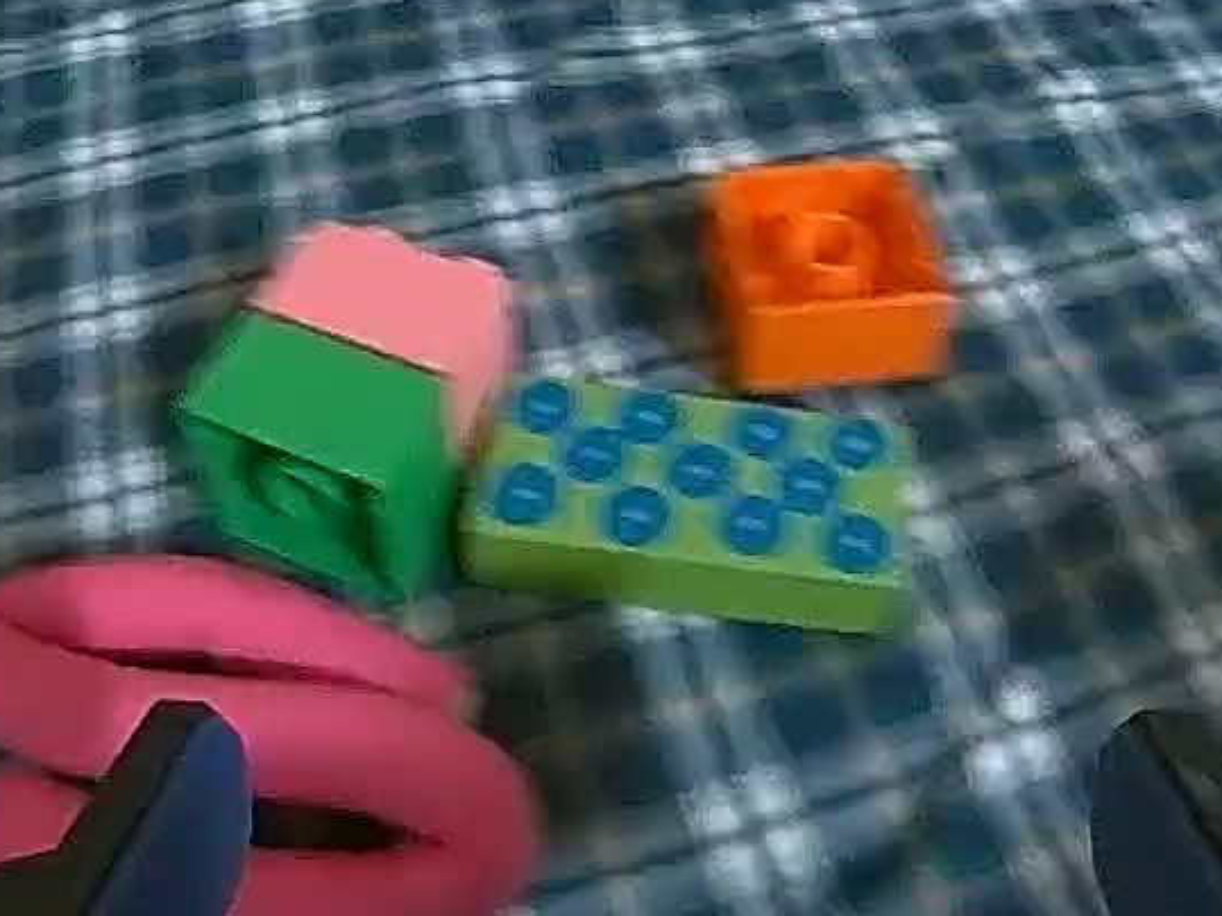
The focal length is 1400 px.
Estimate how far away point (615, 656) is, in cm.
19.2
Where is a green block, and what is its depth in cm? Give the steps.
Location: (613, 495)
Edges: (474, 473), (901, 531)
Size in pixels = sqrt((901 - 474)**2 + (531 - 473)**2) = 431 px
Physical size ~ 6.0 cm
Depth = focal length * physical size / size in pixels = 1400 * 6.0 / 431 = 19.5 cm
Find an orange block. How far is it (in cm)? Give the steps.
Location: (828, 280)
Edges: (713, 284), (939, 264)
Size in pixels = sqrt((939 - 713)**2 + (284 - 264)**2) = 227 px
Physical size ~ 3.5 cm
Depth = focal length * physical size / size in pixels = 1400 * 3.5 / 227 = 21.6 cm
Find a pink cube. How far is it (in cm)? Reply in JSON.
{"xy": [348, 280], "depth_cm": 19.4}
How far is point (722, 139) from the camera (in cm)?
26.3
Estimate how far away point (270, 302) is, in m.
0.190
